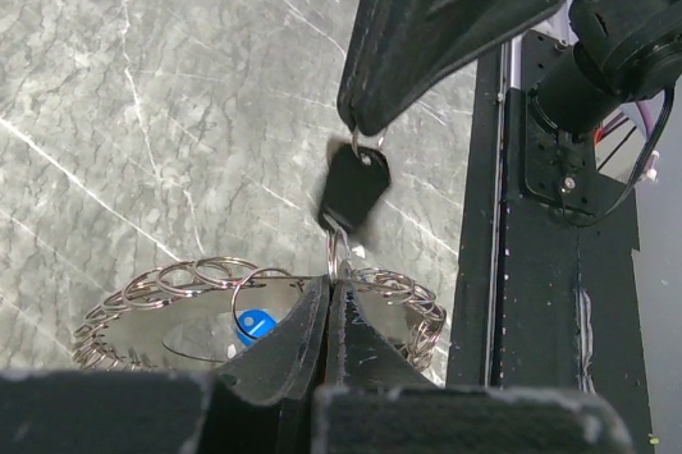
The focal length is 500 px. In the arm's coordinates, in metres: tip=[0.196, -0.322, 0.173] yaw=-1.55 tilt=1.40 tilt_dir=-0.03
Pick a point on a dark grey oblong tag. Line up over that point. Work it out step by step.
Dark grey oblong tag: pixel (355, 188)
Going straight down, the gripper lands at: (272, 395)
Error right in the image ≈ 0.001 m
Error up in the image ≈ 0.027 m
Image right, in the arm's axes = (cos(yaw), sin(yaw)) = (cos(-1.55), sin(-1.55)) = (0.021, -1.000)
Image up, in the arm's axes = (-sin(yaw), cos(yaw)) = (1.000, 0.021)
Move = error right * image right + error up * image up = 0.001 * (0.021, -1.000) + 0.027 * (1.000, 0.021) = (0.027, 0.000) m
Goal = tip + move = (0.196, -0.322) + (0.027, 0.000) = (0.223, -0.322) m
Length of the move = sqrt(0.027^2 + 0.000^2) = 0.027 m
Lined up already (within 0.02 m)? 0.027 >= 0.02, so no
